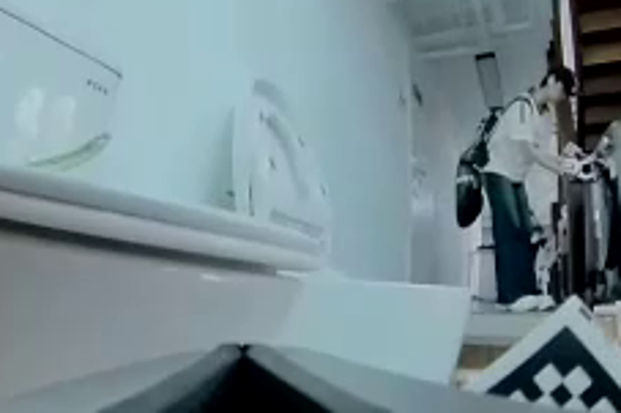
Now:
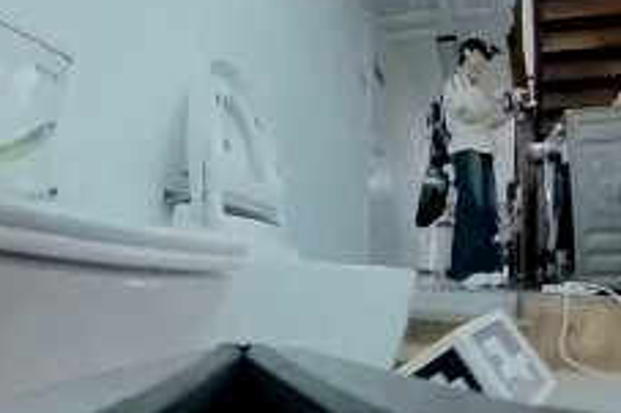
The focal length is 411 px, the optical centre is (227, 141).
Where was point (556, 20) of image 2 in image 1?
[596, 32]
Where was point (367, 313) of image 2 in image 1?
[416, 334]
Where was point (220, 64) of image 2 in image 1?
[262, 83]
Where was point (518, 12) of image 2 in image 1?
[556, 25]
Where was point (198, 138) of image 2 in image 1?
[243, 156]
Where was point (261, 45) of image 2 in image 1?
[301, 65]
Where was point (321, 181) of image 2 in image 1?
[363, 203]
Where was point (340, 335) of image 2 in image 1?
[393, 356]
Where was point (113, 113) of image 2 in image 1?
[158, 132]
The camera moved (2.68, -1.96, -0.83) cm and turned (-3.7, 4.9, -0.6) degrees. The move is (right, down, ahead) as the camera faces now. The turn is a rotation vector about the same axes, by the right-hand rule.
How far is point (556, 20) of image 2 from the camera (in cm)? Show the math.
Match in image 1: (596, 32)
Lens distortion: too large to triangulate
Depth by eye ≈ 247.6 cm
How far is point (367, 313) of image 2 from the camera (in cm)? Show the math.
Match in image 1: (416, 334)
Lens distortion: too large to triangulate
Depth by eye ≈ 81.6 cm
